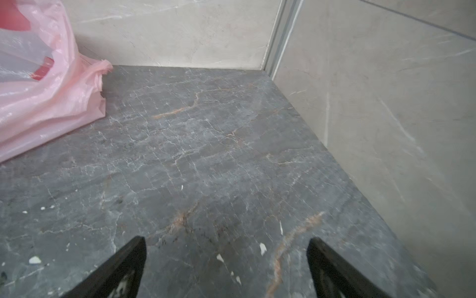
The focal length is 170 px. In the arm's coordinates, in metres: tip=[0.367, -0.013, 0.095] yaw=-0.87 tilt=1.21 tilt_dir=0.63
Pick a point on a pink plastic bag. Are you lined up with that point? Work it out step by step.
Pink plastic bag: pixel (52, 99)
Where the gripper would land if lowered vertically: (210, 272)
Offset right in the image ≈ -0.192 m
Offset up in the image ≈ 0.142 m
Image right, in the arm's axes = (cos(yaw), sin(yaw)) = (cos(-0.87), sin(-0.87)) = (0.645, -0.764)
Image up, in the arm's axes = (-sin(yaw), cos(yaw)) = (0.764, 0.645)
Move = offset right × image right + offset up × image up = -0.192 × (0.645, -0.764) + 0.142 × (0.764, 0.645) = (-0.015, 0.238) m
Goal = tip + move = (0.367, -0.013) + (-0.015, 0.238) = (0.352, 0.225) m
Distance to move = √((-0.015)² + 0.238²) = 0.238 m
Lined up (within 0.02 m)? 0.238 ≥ 0.02, so no
